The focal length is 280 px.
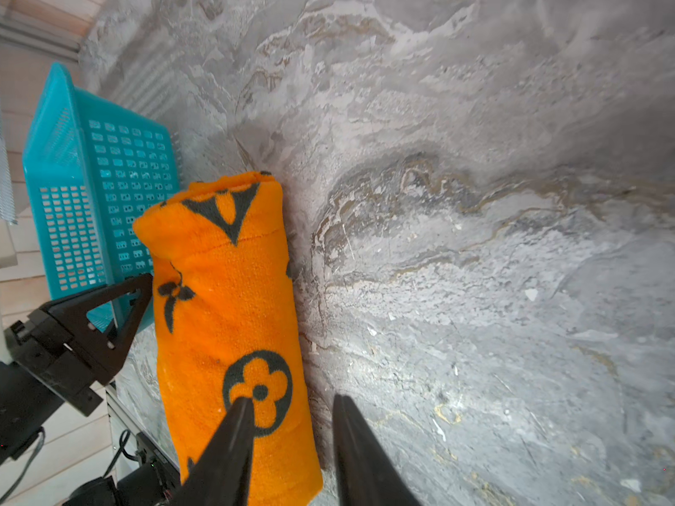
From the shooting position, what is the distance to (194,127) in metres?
0.31

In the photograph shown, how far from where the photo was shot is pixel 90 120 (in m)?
0.22

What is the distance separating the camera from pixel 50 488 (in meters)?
0.54

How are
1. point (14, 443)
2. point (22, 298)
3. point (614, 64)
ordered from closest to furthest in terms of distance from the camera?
point (614, 64) < point (14, 443) < point (22, 298)

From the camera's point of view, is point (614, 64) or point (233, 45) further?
point (233, 45)

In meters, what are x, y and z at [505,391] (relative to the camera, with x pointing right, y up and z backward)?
(0.091, -0.072, -0.173)

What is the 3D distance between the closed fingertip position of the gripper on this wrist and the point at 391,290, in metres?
0.12

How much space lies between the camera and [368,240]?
20.6cm

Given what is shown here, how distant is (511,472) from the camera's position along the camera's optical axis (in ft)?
0.58

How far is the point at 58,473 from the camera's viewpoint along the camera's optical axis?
1.815ft

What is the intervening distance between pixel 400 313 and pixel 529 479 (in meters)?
0.10

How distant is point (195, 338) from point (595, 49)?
0.26 metres

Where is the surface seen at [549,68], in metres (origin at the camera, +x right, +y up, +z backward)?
(0.096, 0.080, -0.146)

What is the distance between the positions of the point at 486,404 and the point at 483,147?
0.14m

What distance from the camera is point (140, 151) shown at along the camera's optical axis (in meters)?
0.26

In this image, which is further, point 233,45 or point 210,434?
point 233,45

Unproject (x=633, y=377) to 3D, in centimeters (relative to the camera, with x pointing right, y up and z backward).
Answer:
(12.8, -5.1, -14.6)

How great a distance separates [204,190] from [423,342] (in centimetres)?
17.5

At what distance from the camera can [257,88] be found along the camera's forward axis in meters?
0.24

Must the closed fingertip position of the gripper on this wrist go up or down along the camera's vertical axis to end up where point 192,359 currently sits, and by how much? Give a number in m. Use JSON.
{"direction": "down", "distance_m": 0.024}

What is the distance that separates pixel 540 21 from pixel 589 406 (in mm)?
171

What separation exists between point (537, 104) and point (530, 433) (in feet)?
0.52

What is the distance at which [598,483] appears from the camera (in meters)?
0.16

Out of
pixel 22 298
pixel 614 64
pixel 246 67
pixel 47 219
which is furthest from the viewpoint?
pixel 22 298

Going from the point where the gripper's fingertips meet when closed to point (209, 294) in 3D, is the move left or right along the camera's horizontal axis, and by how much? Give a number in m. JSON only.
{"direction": "left", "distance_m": 0.078}

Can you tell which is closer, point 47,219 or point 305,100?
point 305,100

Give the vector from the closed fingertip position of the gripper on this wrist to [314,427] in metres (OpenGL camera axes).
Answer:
(-0.009, -0.098, -0.163)
